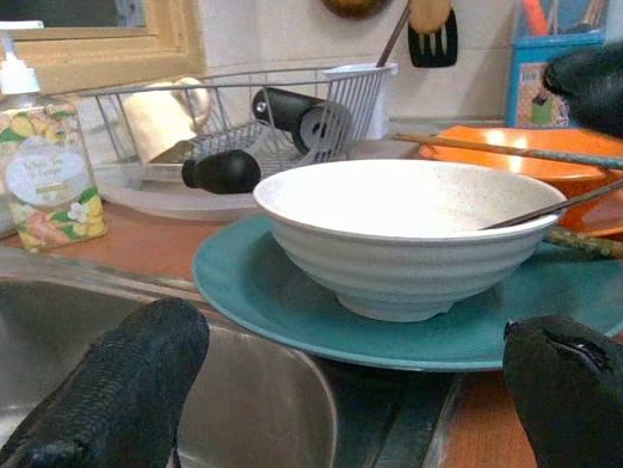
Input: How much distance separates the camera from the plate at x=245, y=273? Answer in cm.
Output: Maybe 27.8 centimeters.
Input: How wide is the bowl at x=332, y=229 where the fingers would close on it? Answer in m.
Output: 0.117 meters, roughly.
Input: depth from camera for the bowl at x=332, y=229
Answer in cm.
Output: Depth: 20.0 centimeters.
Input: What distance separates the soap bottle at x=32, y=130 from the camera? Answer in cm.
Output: 38.6 centimeters or so.
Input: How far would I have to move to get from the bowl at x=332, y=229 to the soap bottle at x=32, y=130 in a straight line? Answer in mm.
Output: 315 millimeters
